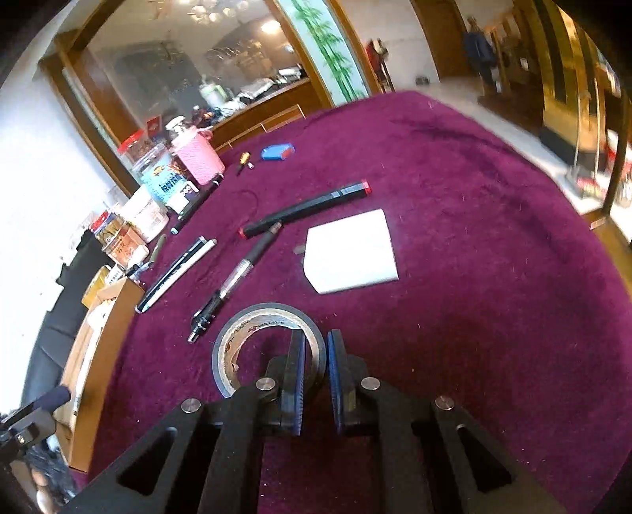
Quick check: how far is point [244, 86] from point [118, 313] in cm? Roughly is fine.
133cm.
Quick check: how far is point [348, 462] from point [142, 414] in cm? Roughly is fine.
20cm.
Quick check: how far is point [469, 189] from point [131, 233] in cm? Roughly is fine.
58cm.
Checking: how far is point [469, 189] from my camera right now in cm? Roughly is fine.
18cm.
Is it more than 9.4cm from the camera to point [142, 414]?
Yep.
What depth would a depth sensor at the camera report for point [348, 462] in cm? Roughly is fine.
9cm.
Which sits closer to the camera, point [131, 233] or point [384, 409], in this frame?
Point [384, 409].
